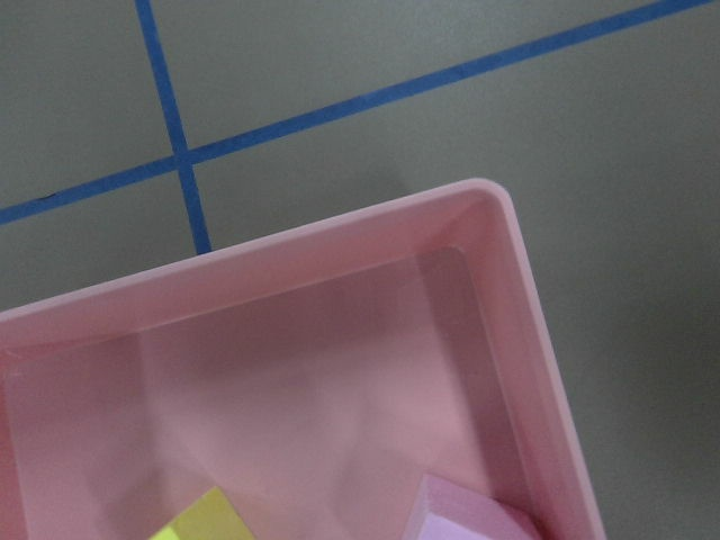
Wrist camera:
Query: Work out how far the surface at column 34, row 359 is from the camera's viewpoint.
Result: It's about 0.330 metres away.
Query: What's the depth to the surface at column 213, row 142?
Result: 0.336 metres from the camera.
Query: the surface at column 394, row 482 further than 0.7 metres from cam
Result: no
Query: Work out how far the surface at column 144, row 125 is from the surface at column 372, row 302.
Result: Looks like 0.191 metres.
Query: Less than 0.2 metres between the lens and the surface at column 144, row 125?
Result: no
Query: Please tell me the depth of the surface at column 206, row 289 as seen from the camera.
Result: 0.267 metres or so.
Query: At what distance from the camera does the surface at column 451, row 131 appear?
Result: 0.320 metres or so.
